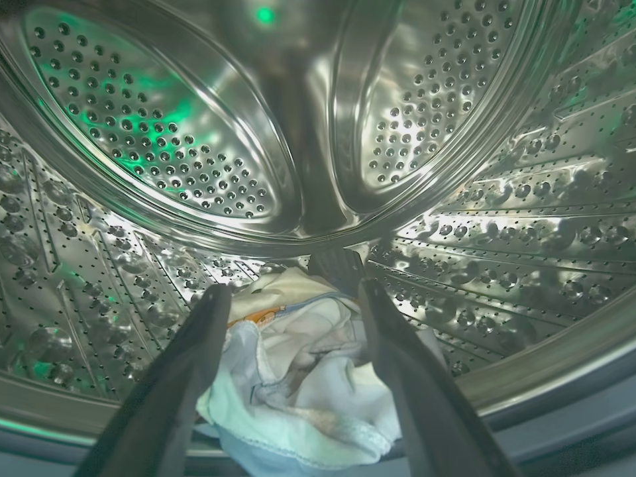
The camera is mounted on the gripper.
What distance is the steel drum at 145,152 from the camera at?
Approximately 34.8 cm.
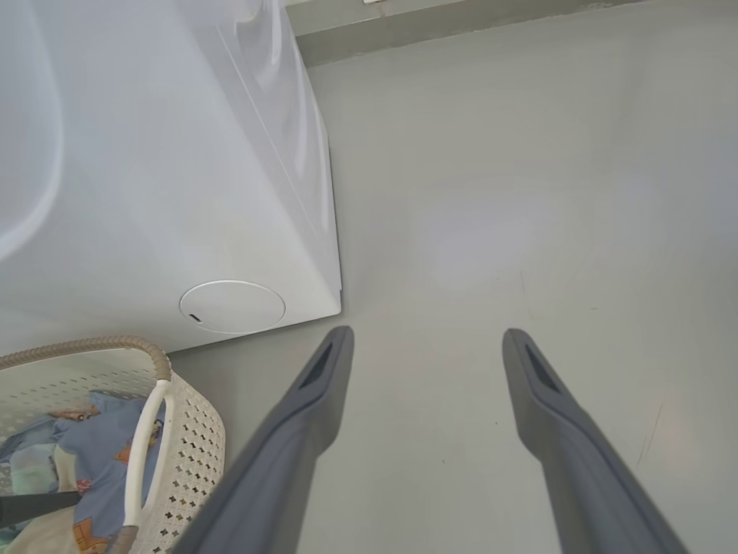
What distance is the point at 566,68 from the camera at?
Approximately 70.1 cm.
